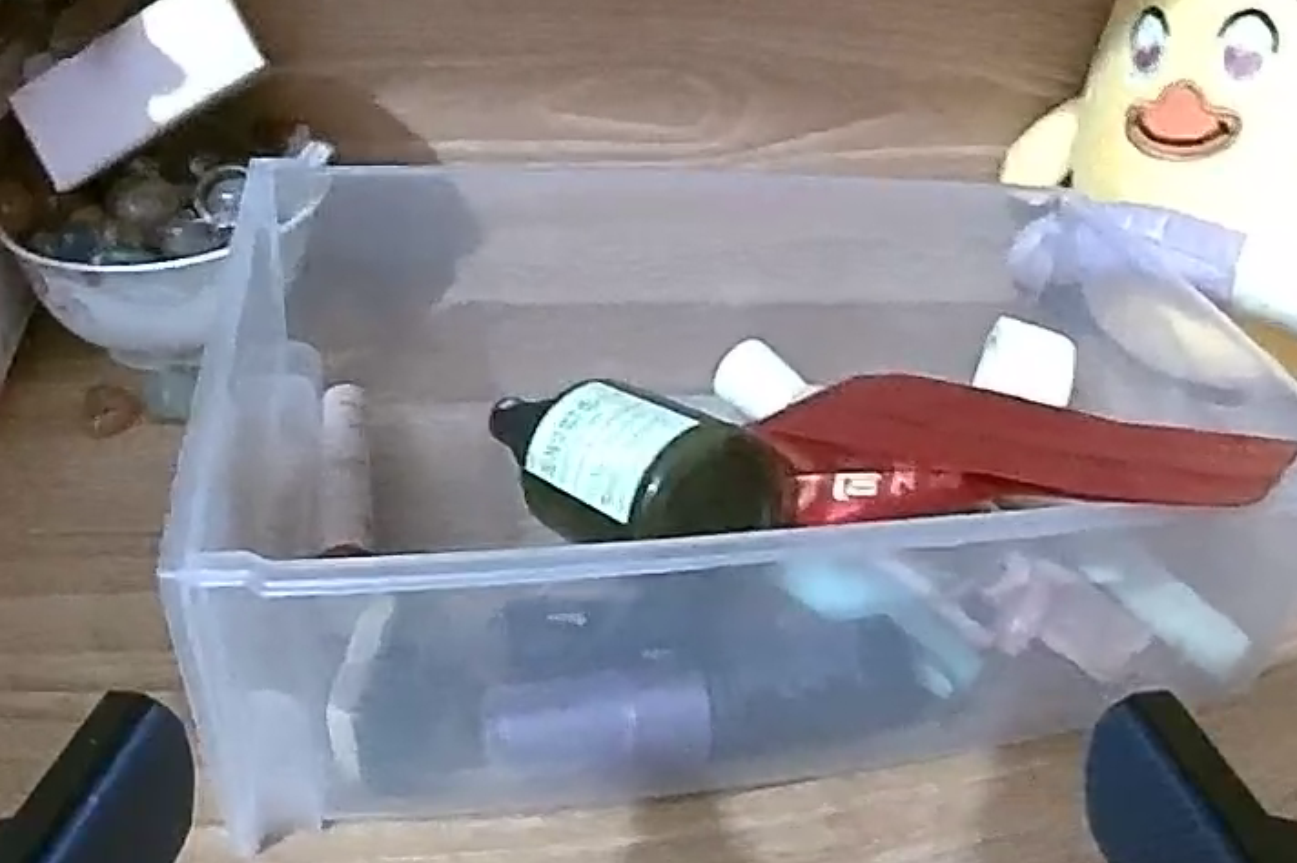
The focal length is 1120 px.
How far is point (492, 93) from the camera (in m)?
0.396
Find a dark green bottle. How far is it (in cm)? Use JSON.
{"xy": [616, 457], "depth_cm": 24.3}
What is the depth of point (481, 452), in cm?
32.1
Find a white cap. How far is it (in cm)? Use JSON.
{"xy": [747, 368], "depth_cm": 32.7}
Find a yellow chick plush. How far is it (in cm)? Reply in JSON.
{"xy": [1254, 137], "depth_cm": 32.5}
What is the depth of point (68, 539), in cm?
26.9
